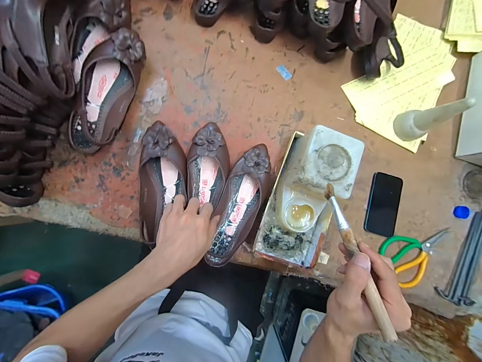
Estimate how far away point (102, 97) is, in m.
0.39
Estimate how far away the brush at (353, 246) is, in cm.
26.3
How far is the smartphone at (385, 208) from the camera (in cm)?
48.5
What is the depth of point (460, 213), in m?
0.49
